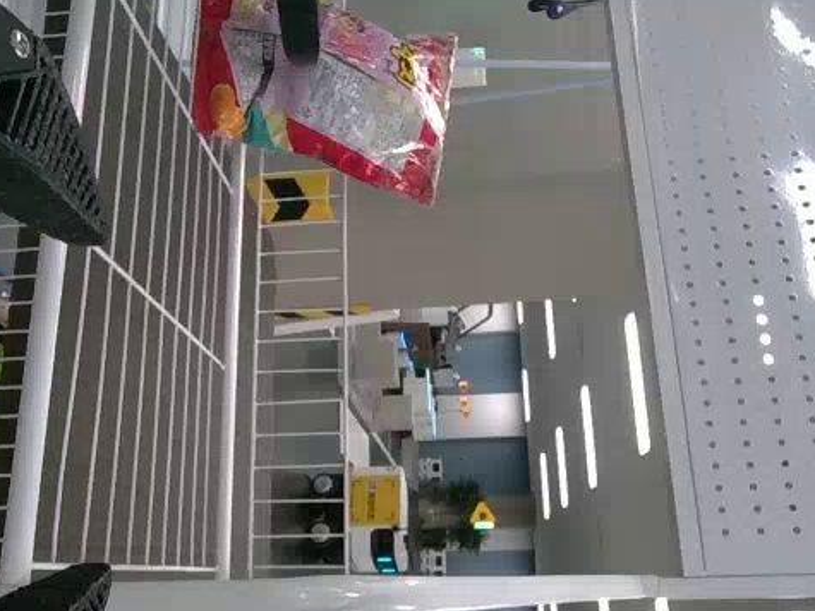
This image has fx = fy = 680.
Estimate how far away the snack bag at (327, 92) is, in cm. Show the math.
Actual size ≈ 20.8 cm
Edge pixels: (195, 61), (445, 121)
Size in the image = sqrt((445 - 195)^2 + (121 - 61)^2) = 257 px
Depth = focal length * actual size / size in the image = 680 * 20.8 / 257 = 55.0 cm
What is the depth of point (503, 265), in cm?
215.4
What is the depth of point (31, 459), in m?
0.291
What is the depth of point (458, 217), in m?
1.863
